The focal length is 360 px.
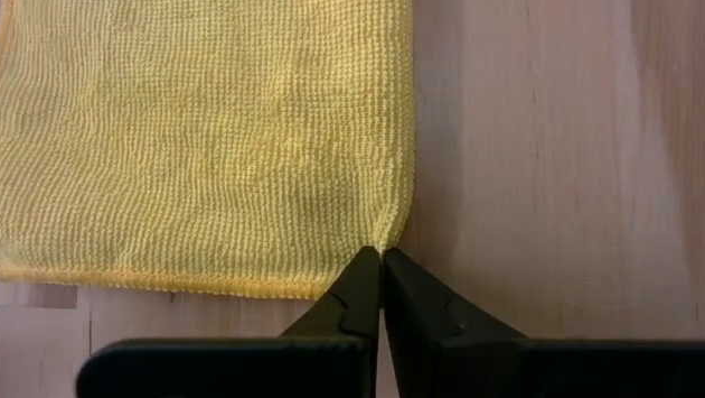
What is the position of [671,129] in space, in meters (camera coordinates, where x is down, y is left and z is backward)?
(-0.020, -0.090, -0.101)

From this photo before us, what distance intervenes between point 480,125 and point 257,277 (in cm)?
8.4

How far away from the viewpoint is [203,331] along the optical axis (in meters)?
0.121

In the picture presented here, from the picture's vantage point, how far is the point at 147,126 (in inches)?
4.96

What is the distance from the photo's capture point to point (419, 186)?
11.2 centimetres

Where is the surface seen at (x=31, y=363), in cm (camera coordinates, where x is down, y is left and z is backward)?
(6.0, 11.7, -13.1)

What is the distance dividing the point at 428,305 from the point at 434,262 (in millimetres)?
42

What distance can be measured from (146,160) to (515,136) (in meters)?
0.122

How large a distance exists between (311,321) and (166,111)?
0.329ft

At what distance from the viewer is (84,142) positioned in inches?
5.07

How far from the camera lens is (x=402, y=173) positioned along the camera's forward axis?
0.361 feet

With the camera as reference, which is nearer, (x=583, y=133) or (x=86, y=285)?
(x=583, y=133)

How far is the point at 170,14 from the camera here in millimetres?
129

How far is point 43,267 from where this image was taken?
12.4 cm

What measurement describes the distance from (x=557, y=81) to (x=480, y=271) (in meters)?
0.061

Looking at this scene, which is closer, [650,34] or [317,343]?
[317,343]

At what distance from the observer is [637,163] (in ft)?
0.336

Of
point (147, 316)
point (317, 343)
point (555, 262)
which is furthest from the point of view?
point (147, 316)

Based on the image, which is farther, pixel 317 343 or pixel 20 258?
pixel 20 258

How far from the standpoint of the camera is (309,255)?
113 mm

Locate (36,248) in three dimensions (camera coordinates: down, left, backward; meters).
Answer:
(0.017, 0.110, -0.124)

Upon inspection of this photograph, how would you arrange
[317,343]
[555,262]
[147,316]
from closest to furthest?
1. [317,343]
2. [555,262]
3. [147,316]

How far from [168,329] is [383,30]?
0.122 m
